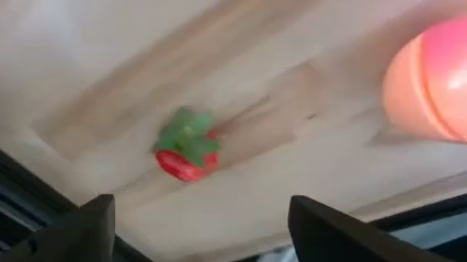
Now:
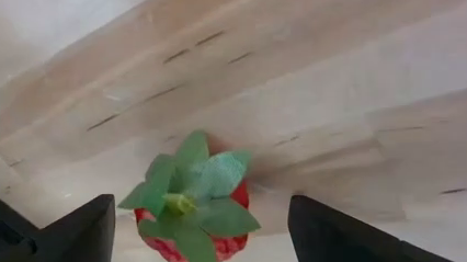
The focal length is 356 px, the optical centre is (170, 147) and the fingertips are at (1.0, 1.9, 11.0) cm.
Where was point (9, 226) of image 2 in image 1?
[57, 203]
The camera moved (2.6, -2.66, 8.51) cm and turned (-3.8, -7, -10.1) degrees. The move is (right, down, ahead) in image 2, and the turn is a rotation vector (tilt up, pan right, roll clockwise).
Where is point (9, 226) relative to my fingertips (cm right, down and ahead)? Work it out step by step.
Match in image 1: (57, 203)
Lens distortion: small
With the camera's turn undone = (57, 203) rotated by (3.8, 7, 10.1) degrees = (98, 162)
Parallax in x = 98 - 9 = 89 px
Pixels from centre = 98 - 170 = -72 px
Depth = (focal length × move right - pixels from centre × move ahead) / parallax = (356 × 2.6 - (-72) × 8.51) / 89 = (925.6 - (-612.72)) / 89 = 1538.32 / 89 = 17.3 cm
Right of the camera = (x - centre x) × depth / focal length = (9 - 170) × 17.3 / 356 = -7.8 cm
Down from the camera = (y - centre y) × depth / focal length = (226 - 147) × 17.3 / 356 = 3.8 cm
Offset = (right, down, depth) - fingertips = (-7.8, 3.8, 17.3) - (1.0, 1.9, 11.0) = (-8.8, 1.9, 6.3) cm
Between the fingers? no
